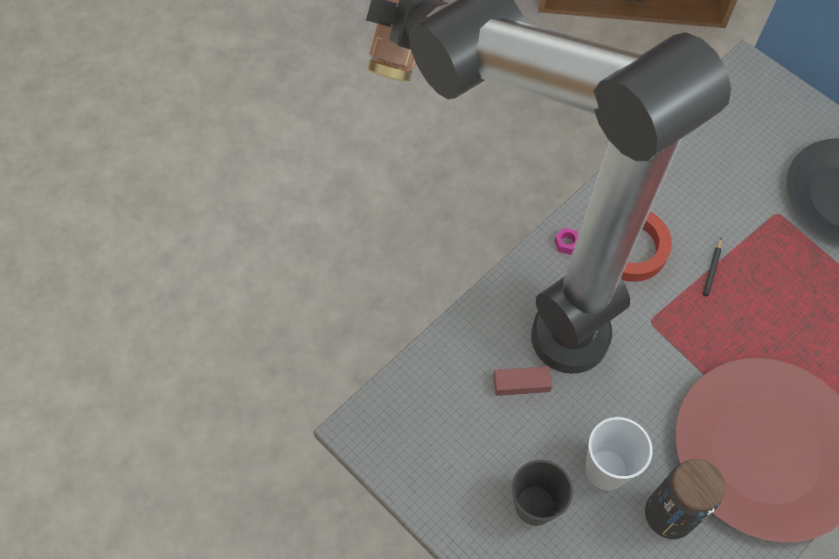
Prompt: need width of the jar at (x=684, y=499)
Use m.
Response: 0.06 m

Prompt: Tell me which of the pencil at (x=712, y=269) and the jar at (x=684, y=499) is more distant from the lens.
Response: the pencil

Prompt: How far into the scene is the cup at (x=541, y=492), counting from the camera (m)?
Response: 1.26 m

